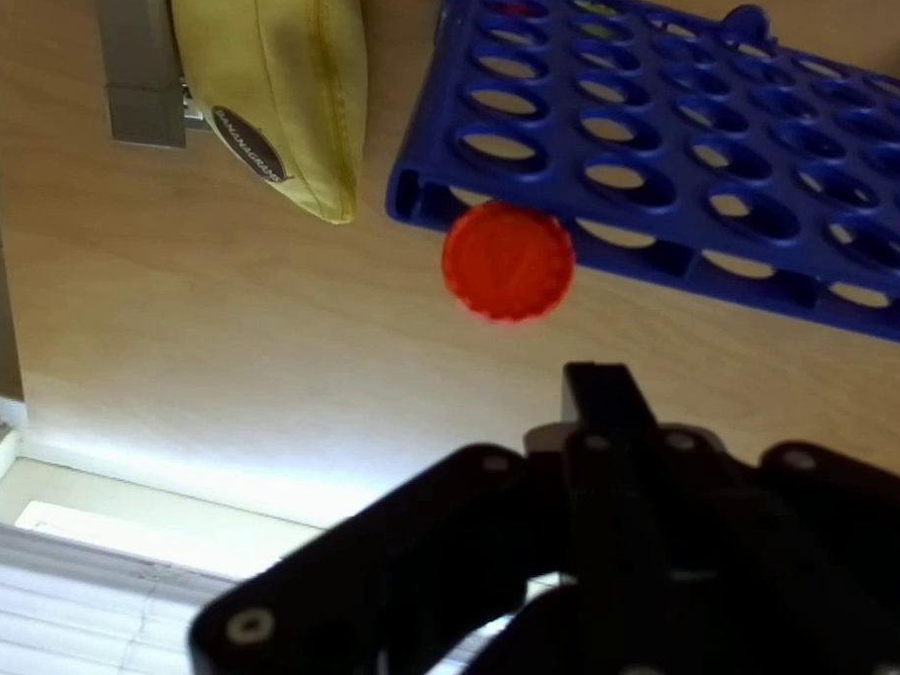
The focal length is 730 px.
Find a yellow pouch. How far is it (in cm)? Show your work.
Location: (269, 25)
Endpoints: (191, 93), (366, 93)
Span in pixels = 366 - 191 = 175 px
Real span: about 9.3 cm
Depth = focal length * real span / span in pixels = 730 * 9.3 / 175 = 38.8 cm
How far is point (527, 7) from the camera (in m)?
0.279
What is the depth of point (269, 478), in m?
0.664
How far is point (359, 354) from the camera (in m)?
0.551
